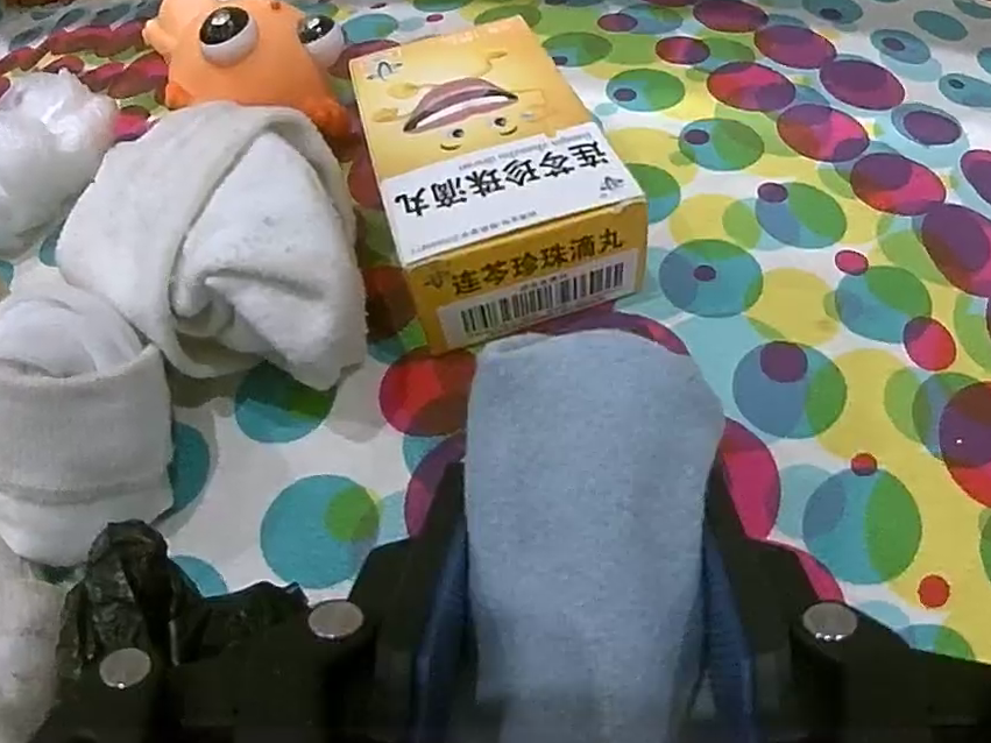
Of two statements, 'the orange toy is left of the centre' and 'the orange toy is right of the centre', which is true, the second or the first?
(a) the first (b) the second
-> a
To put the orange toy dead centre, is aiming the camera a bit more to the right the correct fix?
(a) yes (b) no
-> b
